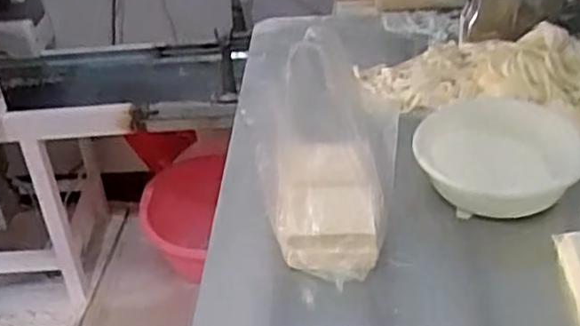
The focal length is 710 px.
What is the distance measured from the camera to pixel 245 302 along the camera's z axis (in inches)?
31.00

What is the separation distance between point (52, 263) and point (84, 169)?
37.1 centimetres

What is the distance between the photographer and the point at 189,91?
193.2cm

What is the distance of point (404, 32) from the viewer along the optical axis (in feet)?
4.245

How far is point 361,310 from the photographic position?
71.2cm

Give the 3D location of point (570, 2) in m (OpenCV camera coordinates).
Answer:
(0.430, -0.247, 1.096)

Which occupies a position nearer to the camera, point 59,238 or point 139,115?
point 139,115

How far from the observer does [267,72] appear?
4.205 ft

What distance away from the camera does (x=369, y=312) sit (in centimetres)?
70.8

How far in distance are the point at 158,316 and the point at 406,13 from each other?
1104mm

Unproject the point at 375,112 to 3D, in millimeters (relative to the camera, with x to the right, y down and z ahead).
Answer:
(101, -60, 840)

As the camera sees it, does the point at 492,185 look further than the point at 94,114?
No

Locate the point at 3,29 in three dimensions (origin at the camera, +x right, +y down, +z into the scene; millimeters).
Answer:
(-699, -325, 1726)

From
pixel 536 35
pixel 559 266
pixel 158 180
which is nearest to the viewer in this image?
pixel 559 266

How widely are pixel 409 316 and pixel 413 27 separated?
0.709m

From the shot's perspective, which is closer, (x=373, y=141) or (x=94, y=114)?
(x=373, y=141)

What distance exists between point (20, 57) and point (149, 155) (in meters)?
0.470

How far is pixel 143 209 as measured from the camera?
7.479 ft

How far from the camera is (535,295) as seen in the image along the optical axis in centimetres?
72.7

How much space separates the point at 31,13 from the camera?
1771mm

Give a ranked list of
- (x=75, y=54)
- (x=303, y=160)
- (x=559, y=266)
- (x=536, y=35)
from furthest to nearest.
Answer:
(x=75, y=54), (x=536, y=35), (x=303, y=160), (x=559, y=266)

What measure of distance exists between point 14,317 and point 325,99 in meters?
1.410

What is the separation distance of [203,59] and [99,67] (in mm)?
283
